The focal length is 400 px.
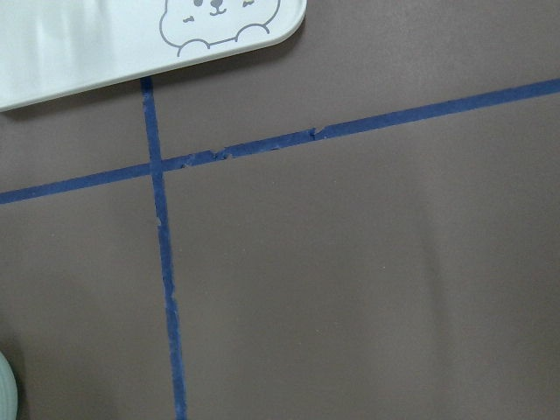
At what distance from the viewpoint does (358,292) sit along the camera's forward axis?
29.2 cm

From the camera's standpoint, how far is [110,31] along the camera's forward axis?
351mm

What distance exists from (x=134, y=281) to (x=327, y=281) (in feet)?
0.504

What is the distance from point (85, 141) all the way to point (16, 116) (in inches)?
2.99

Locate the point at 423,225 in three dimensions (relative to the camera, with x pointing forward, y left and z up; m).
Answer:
(0.289, -0.102, -0.012)

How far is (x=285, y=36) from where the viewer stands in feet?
1.030

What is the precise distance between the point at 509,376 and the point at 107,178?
0.334 metres

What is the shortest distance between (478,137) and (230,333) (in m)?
0.231

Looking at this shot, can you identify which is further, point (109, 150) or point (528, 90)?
point (109, 150)

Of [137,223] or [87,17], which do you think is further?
[87,17]

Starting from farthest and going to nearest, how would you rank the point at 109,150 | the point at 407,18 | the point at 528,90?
the point at 109,150 → the point at 407,18 → the point at 528,90

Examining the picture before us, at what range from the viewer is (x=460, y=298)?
11.00 inches

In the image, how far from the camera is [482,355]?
27.3 centimetres

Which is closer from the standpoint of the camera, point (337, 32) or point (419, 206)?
point (419, 206)

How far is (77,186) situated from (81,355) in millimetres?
138

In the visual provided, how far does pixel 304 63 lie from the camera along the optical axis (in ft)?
1.041

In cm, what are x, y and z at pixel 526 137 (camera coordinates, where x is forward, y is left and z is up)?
(28.3, -17.2, 5.0)

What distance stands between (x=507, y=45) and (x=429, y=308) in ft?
0.646

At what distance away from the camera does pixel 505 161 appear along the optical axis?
0.283 m

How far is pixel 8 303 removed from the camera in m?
0.342

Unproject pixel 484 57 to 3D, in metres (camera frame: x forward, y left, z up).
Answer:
(0.294, -0.148, 0.110)

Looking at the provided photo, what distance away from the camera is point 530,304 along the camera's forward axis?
27.1cm

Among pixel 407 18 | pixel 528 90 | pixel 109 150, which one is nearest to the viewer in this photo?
pixel 528 90
